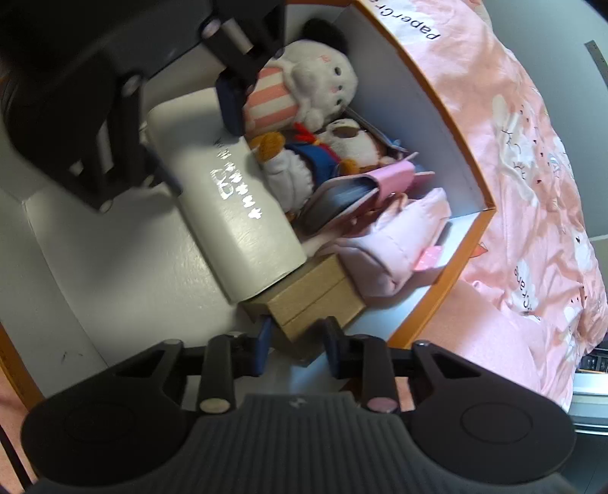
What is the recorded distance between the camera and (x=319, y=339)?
0.543 ft

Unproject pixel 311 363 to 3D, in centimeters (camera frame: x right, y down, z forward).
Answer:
(0.7, 6.4, 16.5)

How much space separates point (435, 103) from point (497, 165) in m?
0.261

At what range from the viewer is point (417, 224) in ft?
0.565

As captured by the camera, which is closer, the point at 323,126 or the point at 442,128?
the point at 442,128

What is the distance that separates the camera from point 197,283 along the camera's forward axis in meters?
0.184

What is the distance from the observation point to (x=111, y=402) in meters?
0.049

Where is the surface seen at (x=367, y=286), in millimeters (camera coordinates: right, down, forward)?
(43, 18, 174)

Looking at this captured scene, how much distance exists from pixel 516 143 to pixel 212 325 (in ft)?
1.906

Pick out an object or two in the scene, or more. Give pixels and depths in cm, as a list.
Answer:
- white plush toy (315,80): 17.9 cm
- dog plush (323,151): 19.4 cm
- white case (232,213): 18.3 cm
- brown cardboard box (315,300): 16.9 cm
- pink pouch (399,247): 16.1 cm
- orange-rimmed storage box (448,118): 17.7 cm

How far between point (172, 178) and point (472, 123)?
404mm

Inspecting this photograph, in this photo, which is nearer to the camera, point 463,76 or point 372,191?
point 372,191

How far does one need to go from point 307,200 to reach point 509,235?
0.352 m

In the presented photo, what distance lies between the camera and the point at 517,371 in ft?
0.582

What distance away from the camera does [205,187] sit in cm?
17.7

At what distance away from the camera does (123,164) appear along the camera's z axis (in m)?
0.105

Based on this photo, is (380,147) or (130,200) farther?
(380,147)

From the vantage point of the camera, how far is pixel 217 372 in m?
0.071
